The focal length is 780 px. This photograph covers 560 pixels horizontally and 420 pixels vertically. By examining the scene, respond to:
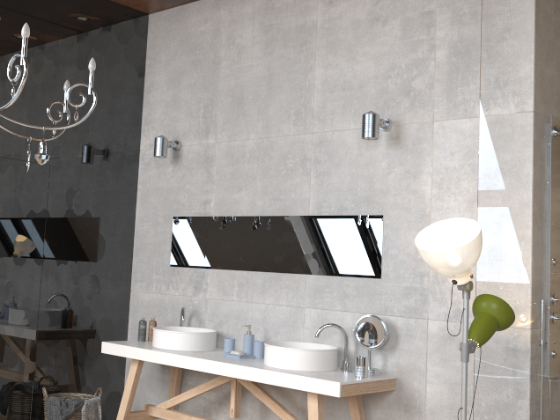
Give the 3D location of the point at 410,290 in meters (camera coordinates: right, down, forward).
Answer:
(0.74, 0.46, 4.57)

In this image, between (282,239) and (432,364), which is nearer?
(432,364)

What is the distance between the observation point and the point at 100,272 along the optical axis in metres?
5.91

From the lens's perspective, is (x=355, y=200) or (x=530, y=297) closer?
(x=530, y=297)

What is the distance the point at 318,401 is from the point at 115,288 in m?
2.28

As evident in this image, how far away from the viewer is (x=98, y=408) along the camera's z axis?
17.6ft

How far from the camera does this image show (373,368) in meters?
4.59

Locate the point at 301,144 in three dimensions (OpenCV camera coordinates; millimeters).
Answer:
(140, -431, 5175)

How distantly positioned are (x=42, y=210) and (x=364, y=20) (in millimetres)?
2600

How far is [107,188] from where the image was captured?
5968mm

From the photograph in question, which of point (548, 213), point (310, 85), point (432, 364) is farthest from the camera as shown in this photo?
point (310, 85)

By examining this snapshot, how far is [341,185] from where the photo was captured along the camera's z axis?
4.94 metres

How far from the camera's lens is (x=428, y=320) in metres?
4.49

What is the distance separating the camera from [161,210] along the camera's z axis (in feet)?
19.7

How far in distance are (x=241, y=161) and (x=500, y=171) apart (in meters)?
2.27

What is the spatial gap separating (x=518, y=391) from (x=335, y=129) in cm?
210

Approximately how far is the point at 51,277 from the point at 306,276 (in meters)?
1.90

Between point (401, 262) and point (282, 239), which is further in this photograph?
point (282, 239)

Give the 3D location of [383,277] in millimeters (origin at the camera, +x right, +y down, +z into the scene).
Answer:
(607, 399, 4694)

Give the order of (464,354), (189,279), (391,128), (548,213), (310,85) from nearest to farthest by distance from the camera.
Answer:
(464,354)
(548,213)
(391,128)
(310,85)
(189,279)

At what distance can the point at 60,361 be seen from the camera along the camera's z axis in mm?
5618

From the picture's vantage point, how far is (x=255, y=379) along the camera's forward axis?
14.8ft

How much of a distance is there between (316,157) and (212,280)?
121 centimetres
